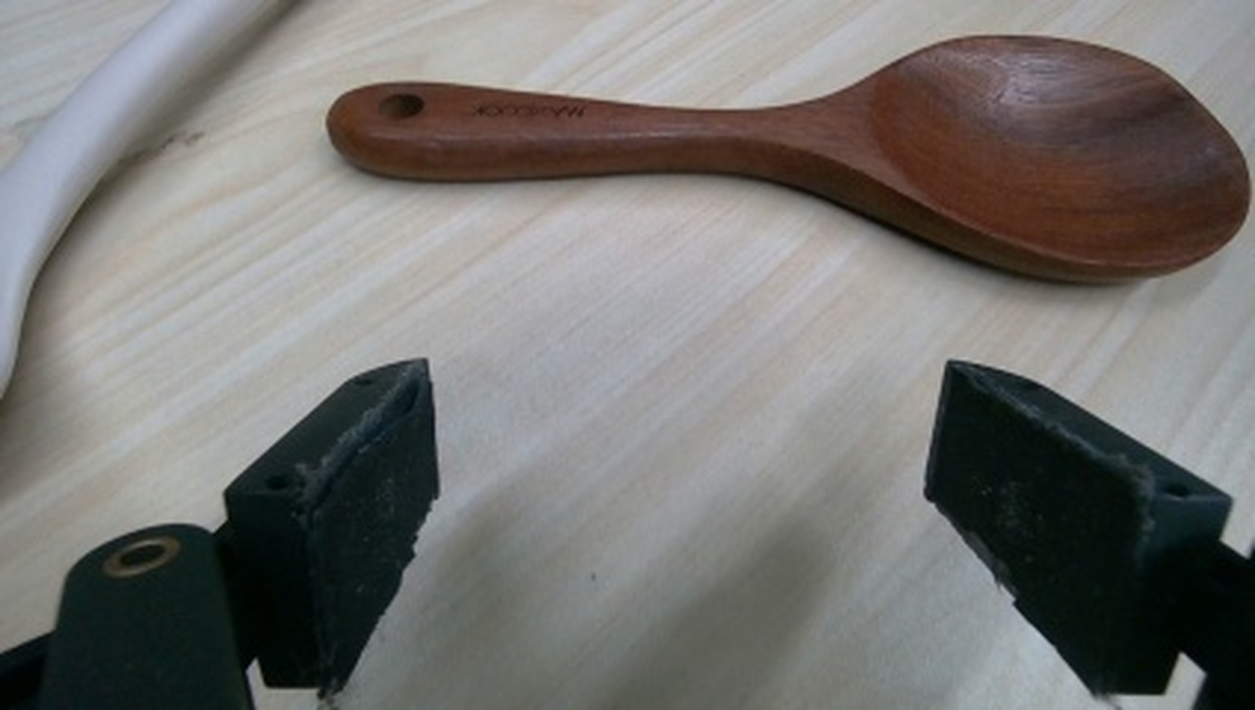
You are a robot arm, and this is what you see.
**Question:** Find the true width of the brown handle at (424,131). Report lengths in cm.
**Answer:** 1.9

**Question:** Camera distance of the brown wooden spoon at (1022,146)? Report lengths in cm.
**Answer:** 16.7

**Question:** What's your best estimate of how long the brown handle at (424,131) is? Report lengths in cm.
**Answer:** 10.0

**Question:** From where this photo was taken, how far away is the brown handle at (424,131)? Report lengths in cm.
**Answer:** 14.6

